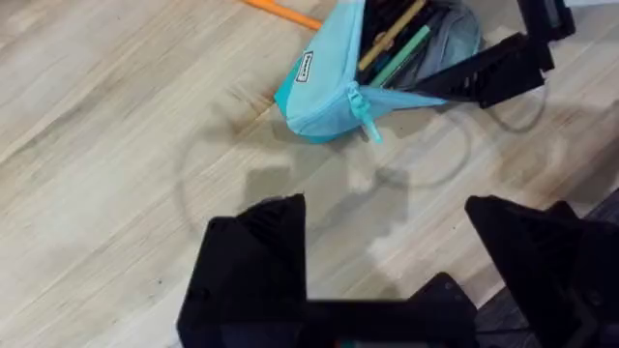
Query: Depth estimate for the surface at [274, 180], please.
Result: 16.3 inches
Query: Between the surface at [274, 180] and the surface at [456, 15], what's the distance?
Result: 10.4 inches
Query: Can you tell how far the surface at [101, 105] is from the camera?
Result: 15.4 inches
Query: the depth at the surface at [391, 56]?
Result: 15.2 inches
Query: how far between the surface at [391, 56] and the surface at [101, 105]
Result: 12.8 inches
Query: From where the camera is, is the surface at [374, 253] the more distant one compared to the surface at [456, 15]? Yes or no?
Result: Yes
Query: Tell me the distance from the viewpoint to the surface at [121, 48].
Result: 15.3 inches
